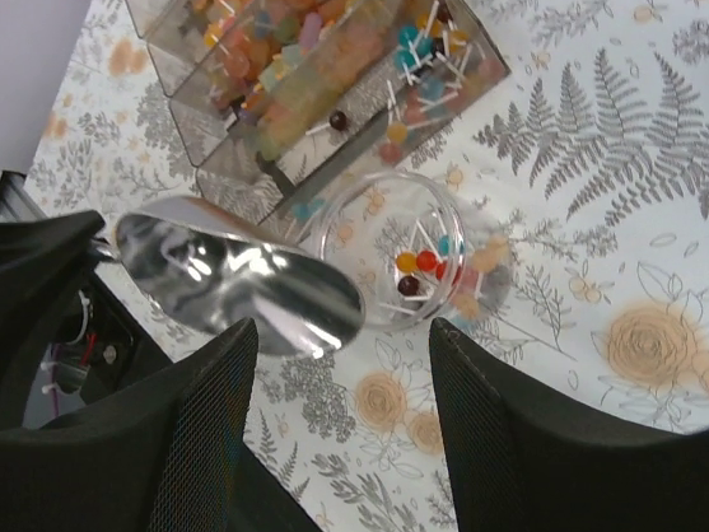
Q1. Find the difference in distance from the camera, point (581, 159) versus point (145, 241). I need it in centimeters. Round it.
A1. My estimate is 9 centimeters.

Q2. What's the length of the vector from point (278, 9) to point (119, 41) (centimeters)? Round it.
A2. About 29 centimeters.

Q3. checking depth order, point (274, 102) or point (255, 189) nearer the camera?
A3. It looks like point (274, 102) is nearer.

Q4. Who's farther from the camera here, point (278, 9) or point (119, 41)?
A4. Point (119, 41) is further away.

